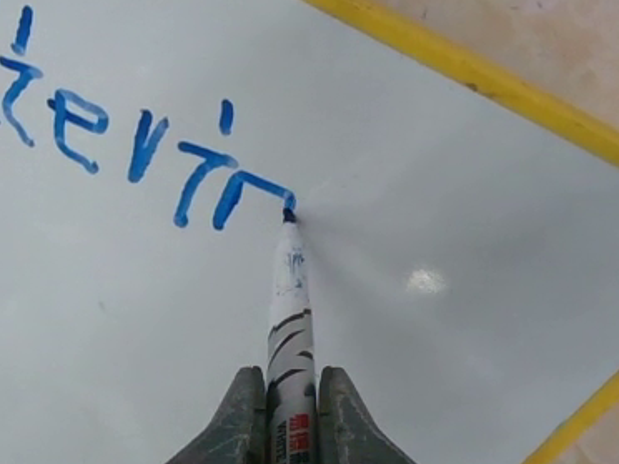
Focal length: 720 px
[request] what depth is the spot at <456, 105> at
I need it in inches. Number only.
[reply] 6.6
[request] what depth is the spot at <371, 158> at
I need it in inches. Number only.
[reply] 7.2
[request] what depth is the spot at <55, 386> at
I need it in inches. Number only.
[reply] 10.5
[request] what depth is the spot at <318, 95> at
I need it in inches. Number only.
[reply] 7.0
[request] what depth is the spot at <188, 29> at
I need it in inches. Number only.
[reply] 7.0
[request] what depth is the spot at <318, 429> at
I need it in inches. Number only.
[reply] 4.4
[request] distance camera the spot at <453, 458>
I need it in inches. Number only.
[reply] 9.0
